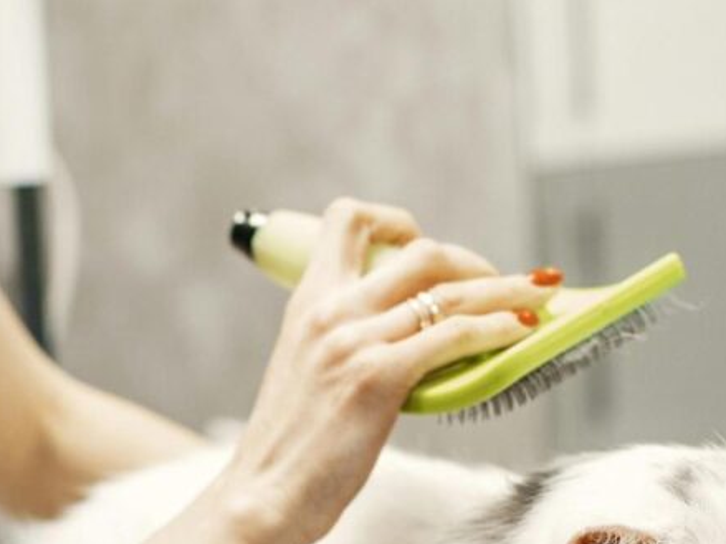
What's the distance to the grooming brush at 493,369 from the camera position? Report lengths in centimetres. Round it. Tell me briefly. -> The grooming brush at 493,369 appears at a camera distance of 99 cm.
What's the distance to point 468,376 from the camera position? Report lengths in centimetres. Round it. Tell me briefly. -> Point 468,376 appears at a camera distance of 100 cm.
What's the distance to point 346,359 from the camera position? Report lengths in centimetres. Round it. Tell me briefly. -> Point 346,359 appears at a camera distance of 100 cm.
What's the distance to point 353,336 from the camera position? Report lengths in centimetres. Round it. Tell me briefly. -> Point 353,336 appears at a camera distance of 100 cm.
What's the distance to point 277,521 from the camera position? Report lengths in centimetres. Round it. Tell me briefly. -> Point 277,521 appears at a camera distance of 99 cm.
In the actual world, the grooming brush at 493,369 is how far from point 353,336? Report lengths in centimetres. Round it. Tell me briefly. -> The grooming brush at 493,369 and point 353,336 sit about 6 cm from each other.
